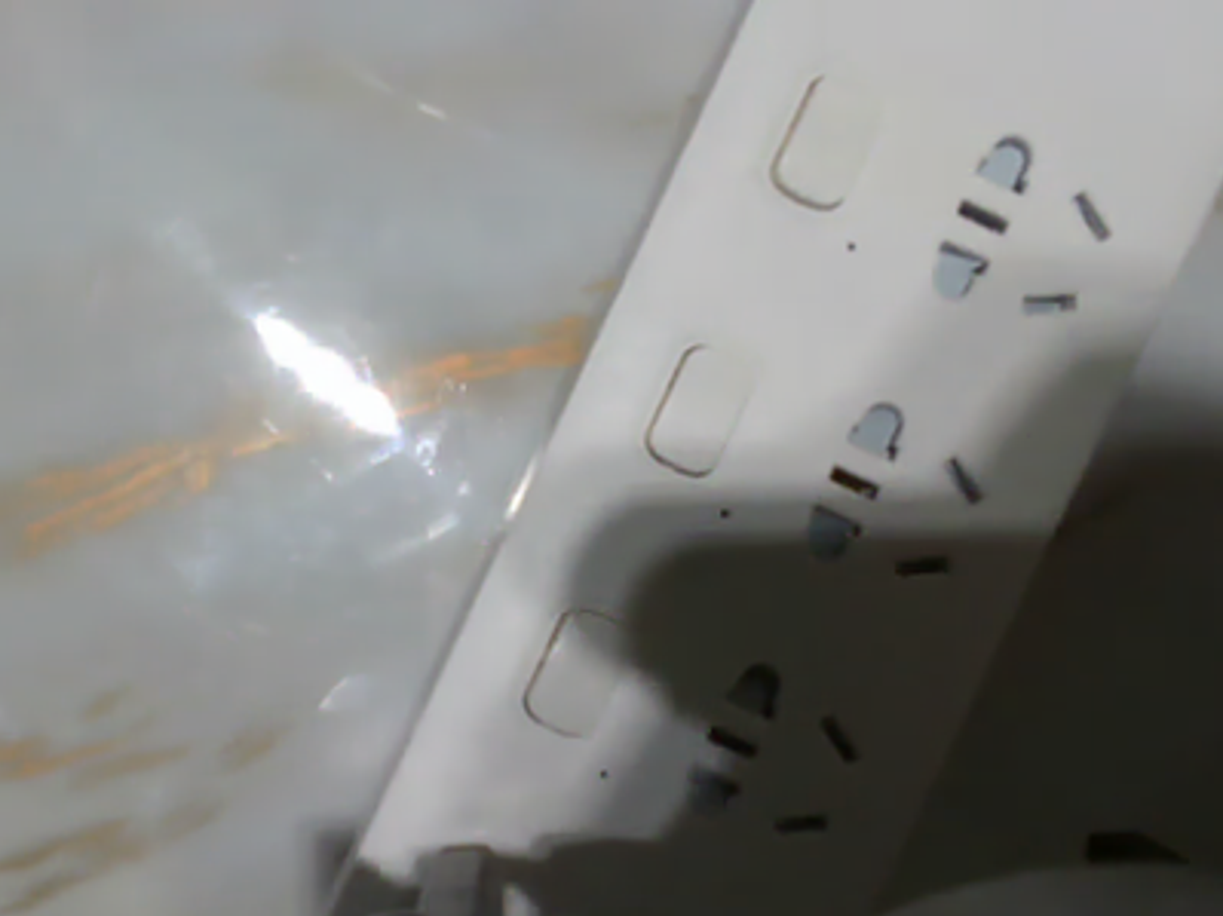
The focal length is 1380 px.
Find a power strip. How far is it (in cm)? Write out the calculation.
Pixel: (960, 154)
Edges: (595, 347), (1036, 553)
Size in pixels = √((1036 − 595)² + (553 − 347)²) = 487 px
Real size ≈ 7.2 cm
Distance from the camera = focal length × real size / size in pixels = 1380 × 7.2 / 487 = 20.4 cm
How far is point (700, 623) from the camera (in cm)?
20.2
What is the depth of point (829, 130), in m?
0.198
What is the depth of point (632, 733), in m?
0.202
